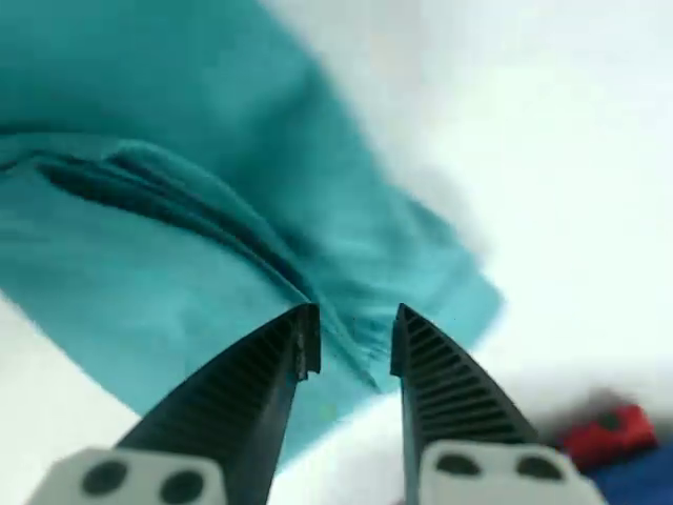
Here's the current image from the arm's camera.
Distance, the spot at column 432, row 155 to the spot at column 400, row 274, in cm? 4.4 cm
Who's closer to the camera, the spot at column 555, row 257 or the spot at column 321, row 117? The spot at column 321, row 117
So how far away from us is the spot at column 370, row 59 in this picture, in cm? 15.0 cm
